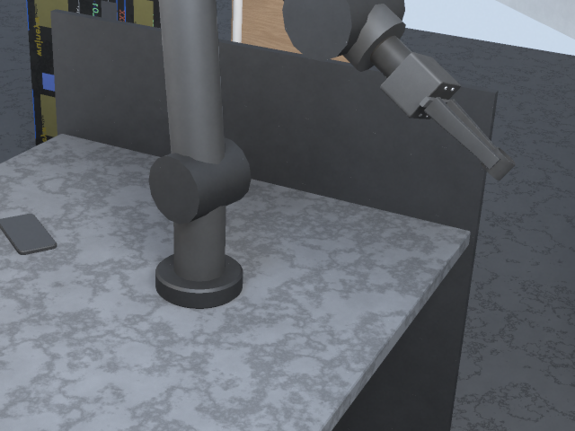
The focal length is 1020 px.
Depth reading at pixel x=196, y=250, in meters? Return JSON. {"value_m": 1.59}
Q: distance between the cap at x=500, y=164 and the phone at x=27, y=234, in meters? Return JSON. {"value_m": 0.92}
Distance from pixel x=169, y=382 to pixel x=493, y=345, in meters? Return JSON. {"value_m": 1.56}
